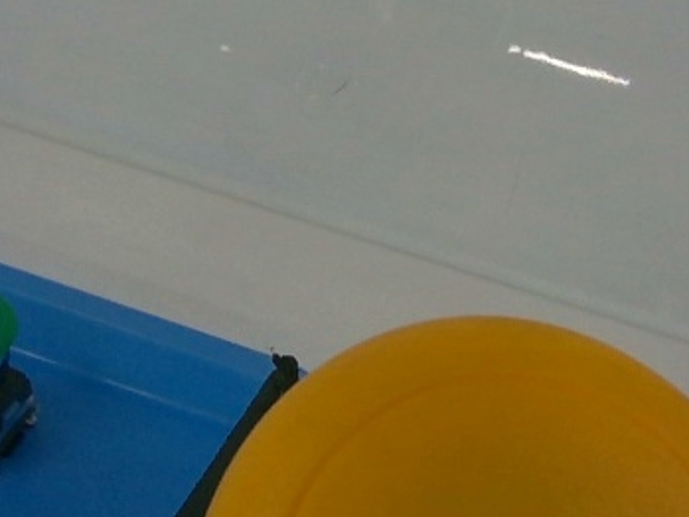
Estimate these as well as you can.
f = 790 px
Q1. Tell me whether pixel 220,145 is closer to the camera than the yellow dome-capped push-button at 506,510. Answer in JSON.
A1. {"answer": false}

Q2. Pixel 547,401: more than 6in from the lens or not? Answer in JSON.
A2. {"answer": false}

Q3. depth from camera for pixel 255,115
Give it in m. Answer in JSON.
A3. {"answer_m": 0.482}

